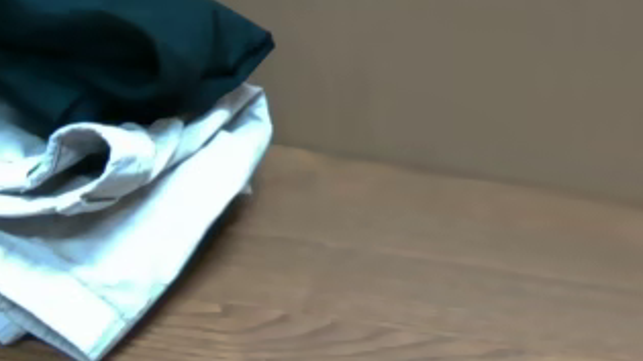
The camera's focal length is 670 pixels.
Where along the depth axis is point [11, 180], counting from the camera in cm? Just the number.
32.9
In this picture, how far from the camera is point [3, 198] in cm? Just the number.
32.3
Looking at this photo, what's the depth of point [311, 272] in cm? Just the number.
44.8
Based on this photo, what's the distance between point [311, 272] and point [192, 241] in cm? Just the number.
9.7
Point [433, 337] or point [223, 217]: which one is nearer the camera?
point [433, 337]
